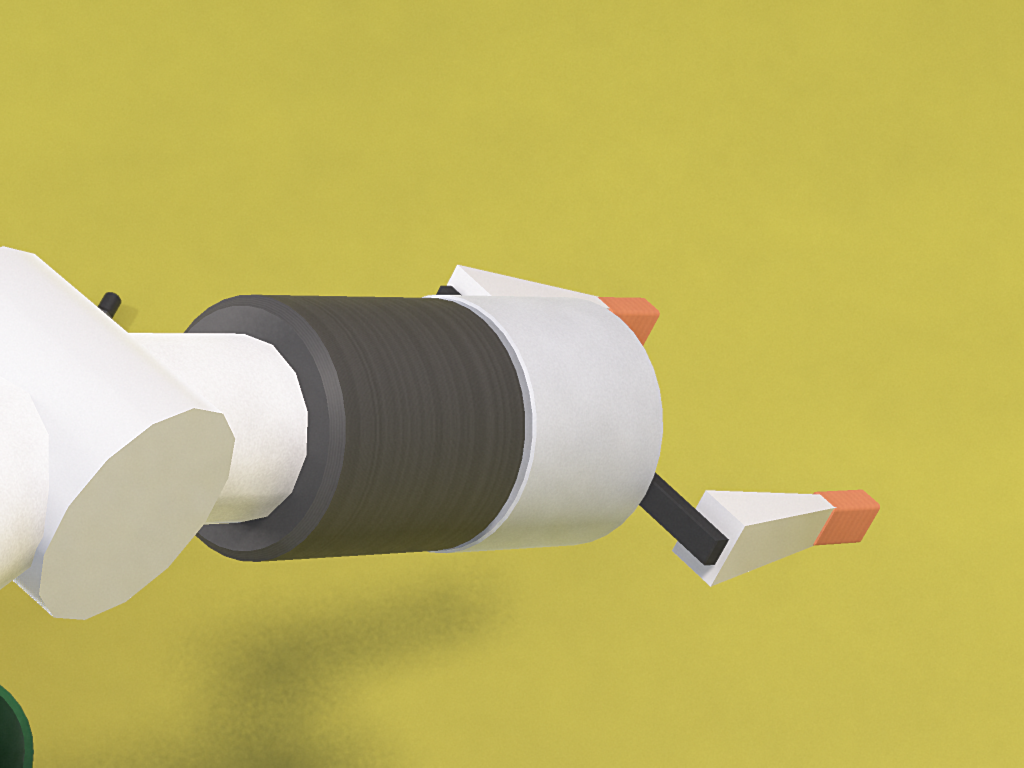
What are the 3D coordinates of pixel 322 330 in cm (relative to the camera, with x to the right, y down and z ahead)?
(-5.0, -1.4, 94.9)

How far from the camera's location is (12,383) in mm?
878

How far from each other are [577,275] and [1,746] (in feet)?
1.112

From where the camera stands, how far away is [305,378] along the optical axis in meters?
0.945

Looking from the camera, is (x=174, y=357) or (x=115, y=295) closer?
(x=174, y=357)

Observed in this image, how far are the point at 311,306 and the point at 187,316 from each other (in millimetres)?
485

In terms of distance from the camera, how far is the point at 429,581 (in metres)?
1.367

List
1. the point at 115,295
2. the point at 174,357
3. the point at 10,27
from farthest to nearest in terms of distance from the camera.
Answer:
the point at 10,27 → the point at 115,295 → the point at 174,357

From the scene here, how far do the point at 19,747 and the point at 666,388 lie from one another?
1.071 ft

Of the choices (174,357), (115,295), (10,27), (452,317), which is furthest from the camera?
(10,27)

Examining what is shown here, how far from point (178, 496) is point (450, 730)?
1.447 feet

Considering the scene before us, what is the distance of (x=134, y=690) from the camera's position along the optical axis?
4.381 feet

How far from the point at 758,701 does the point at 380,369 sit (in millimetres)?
423

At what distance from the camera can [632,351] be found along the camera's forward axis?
103.9cm

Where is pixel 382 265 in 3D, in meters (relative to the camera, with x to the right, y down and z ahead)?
(-0.053, -0.048, 1.457)

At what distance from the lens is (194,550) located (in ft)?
4.504

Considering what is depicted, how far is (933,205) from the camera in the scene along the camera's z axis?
1.483m

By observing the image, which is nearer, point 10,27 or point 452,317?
point 452,317

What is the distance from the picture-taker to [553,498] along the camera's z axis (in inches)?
39.86

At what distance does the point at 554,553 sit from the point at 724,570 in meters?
0.342

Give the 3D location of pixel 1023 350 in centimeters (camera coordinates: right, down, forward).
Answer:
(20.5, -1.3, 144.0)

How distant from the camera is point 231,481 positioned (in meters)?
0.929

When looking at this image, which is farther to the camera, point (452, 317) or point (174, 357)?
point (452, 317)
